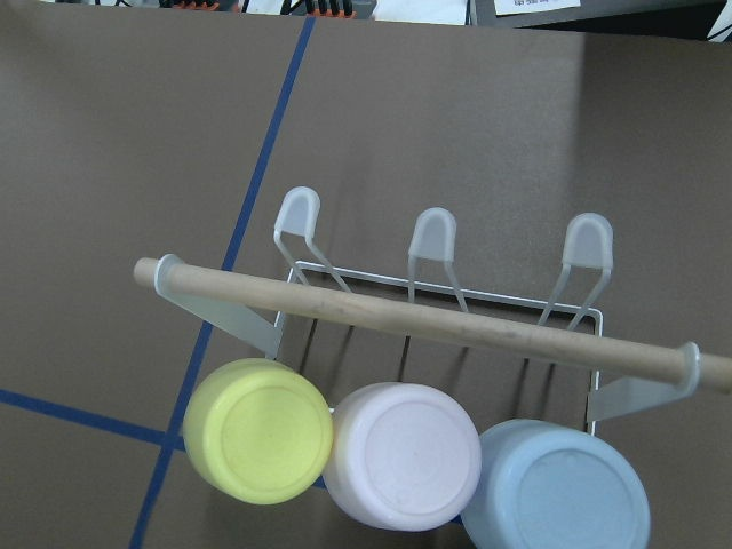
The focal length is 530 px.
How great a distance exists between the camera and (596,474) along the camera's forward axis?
0.662 feet

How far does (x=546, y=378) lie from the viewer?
0.365m

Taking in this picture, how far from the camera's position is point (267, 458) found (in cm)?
22.4

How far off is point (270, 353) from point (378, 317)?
193mm

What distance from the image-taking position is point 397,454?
21.3cm

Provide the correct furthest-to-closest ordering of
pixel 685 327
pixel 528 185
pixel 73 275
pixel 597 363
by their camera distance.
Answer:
1. pixel 73 275
2. pixel 528 185
3. pixel 685 327
4. pixel 597 363

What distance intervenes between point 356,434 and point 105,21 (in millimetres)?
543

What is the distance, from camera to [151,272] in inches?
9.40

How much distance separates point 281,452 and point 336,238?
0.227 meters

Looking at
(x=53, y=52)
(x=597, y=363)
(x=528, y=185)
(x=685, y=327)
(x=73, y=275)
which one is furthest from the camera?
(x=53, y=52)

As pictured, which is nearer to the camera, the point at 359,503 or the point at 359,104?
the point at 359,503

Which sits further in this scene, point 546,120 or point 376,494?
point 546,120

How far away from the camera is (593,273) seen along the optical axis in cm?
38.5

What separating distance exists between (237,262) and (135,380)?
12.1cm

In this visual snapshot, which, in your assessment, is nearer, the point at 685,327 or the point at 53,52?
the point at 685,327

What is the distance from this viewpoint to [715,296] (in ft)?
1.203

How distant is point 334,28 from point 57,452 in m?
0.433

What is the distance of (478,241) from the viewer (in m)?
0.407

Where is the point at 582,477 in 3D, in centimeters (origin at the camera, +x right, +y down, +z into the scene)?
(8.2, 7.8, 20.2)

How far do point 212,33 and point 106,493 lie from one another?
422 millimetres

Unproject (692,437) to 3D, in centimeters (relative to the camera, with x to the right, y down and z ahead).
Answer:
(21.0, 10.6, 34.0)

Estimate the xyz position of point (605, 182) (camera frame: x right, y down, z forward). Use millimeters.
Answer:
(183, -70, 407)

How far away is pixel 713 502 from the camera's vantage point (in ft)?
1.071
